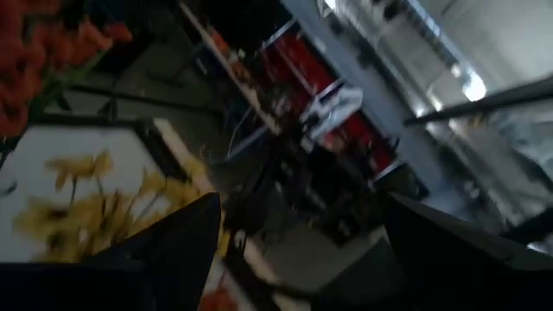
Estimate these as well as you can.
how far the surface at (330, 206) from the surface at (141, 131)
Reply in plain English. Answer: About 1.9 feet apart.
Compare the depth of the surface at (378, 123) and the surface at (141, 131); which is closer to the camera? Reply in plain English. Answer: The surface at (141, 131), by the look of it.
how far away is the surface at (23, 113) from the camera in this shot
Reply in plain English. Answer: The surface at (23, 113) sits about 0.6 feet away.
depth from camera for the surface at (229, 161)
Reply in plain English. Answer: It's roughly 10.6 feet from the lens.
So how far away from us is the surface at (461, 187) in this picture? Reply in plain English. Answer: The surface at (461, 187) sits about 13.4 feet away.
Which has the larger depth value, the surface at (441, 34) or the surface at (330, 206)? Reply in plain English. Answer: the surface at (441, 34)
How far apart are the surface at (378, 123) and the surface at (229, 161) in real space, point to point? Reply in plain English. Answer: Straight line: 7.5 feet.
